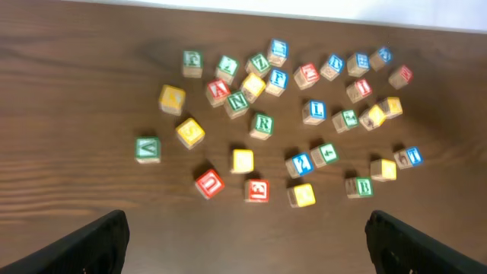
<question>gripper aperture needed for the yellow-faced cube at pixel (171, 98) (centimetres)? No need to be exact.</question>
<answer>4 centimetres</answer>
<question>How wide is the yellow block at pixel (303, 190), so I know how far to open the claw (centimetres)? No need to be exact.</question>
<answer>3 centimetres</answer>
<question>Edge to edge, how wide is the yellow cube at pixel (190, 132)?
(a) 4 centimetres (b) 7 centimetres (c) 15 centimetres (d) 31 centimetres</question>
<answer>a</answer>
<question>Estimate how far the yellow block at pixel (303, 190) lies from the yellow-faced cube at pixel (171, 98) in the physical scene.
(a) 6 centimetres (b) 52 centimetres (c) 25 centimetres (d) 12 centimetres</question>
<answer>c</answer>
